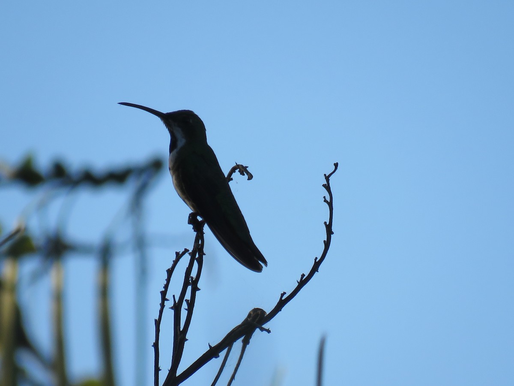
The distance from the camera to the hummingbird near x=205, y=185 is 431 mm.
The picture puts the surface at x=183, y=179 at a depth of 437 mm.
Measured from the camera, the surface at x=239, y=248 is 400 mm away.
